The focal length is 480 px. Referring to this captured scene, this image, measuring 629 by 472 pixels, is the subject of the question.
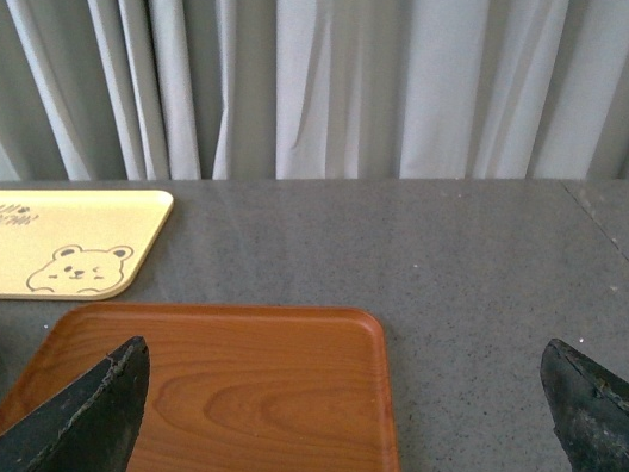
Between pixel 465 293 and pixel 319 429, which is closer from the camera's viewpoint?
pixel 319 429

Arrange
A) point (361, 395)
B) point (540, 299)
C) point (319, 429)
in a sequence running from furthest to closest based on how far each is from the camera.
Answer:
point (540, 299), point (361, 395), point (319, 429)

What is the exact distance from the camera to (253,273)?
520 mm

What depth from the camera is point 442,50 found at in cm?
58.9

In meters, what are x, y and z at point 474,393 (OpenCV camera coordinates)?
(0.130, 0.128, 0.383)

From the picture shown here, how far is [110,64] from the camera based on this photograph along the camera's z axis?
61.9 centimetres

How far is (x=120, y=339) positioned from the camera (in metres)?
0.43

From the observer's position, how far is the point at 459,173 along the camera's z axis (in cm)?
68.2

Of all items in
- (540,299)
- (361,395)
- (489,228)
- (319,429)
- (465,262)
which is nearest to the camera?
(319,429)

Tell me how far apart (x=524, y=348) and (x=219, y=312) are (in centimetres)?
28.4

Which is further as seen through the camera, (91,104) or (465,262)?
(91,104)

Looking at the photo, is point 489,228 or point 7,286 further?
point 489,228

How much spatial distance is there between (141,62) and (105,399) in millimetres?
630

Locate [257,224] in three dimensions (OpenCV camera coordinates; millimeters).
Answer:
(-73, -14, 608)

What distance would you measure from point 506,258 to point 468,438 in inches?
9.90

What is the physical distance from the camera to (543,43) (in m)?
0.57

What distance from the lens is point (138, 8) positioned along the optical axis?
590 mm

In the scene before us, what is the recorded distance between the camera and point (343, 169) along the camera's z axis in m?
0.71

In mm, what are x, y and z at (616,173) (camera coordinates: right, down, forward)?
(459, -95, 725)

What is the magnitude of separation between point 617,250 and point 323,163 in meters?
0.39

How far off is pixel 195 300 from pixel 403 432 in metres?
0.24

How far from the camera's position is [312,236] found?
0.58m

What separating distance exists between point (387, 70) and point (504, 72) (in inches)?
5.80
